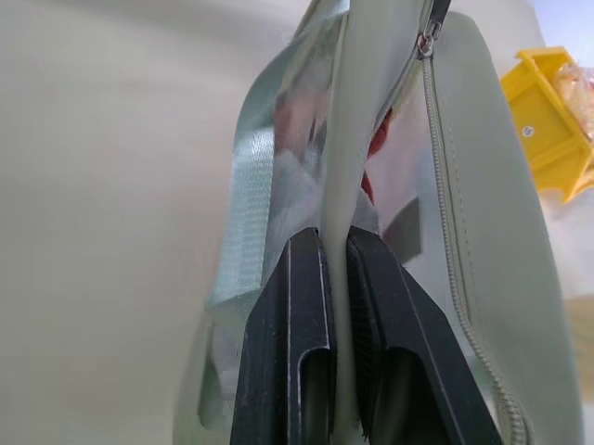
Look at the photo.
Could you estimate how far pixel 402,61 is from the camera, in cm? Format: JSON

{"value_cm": 12.0}

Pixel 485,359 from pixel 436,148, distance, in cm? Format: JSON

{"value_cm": 6.0}

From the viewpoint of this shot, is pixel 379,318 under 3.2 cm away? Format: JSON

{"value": false}

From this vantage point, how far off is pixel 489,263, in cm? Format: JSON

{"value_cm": 9.5}

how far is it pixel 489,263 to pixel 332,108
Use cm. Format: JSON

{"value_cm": 5.7}

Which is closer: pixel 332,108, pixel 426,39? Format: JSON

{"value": "pixel 332,108"}

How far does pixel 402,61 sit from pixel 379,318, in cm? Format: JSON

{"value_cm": 9.3}

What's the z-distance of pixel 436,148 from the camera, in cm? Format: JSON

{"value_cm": 11.0}

